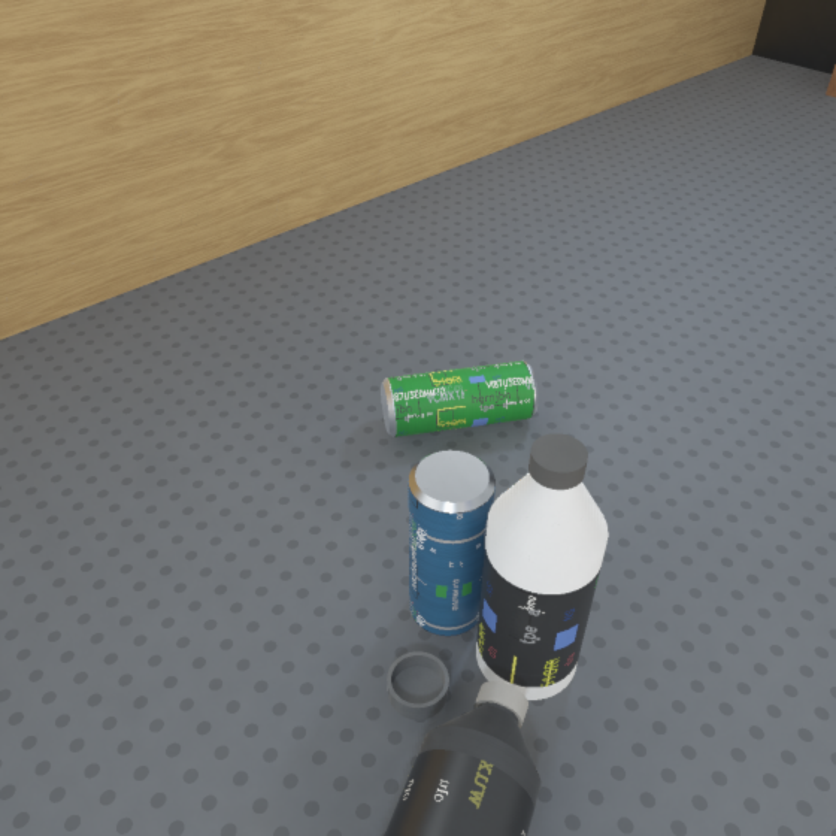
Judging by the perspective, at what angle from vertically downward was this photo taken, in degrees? 49°
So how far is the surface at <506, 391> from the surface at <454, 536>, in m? 0.236 m
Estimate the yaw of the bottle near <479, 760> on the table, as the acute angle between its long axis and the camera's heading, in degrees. 22°
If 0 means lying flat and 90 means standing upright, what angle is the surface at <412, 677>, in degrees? 1°
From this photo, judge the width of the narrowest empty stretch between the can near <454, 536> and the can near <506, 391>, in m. 0.144 m
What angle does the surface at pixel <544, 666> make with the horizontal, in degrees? 90°
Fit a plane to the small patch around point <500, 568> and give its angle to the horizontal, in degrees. 90°
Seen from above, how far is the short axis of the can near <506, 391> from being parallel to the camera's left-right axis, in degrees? 78°
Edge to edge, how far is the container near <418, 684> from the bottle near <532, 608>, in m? 0.025 m
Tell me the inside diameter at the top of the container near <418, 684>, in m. 0.034 m
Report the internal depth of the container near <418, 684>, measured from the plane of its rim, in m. 0.012 m
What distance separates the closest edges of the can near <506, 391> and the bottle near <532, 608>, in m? 0.184 m
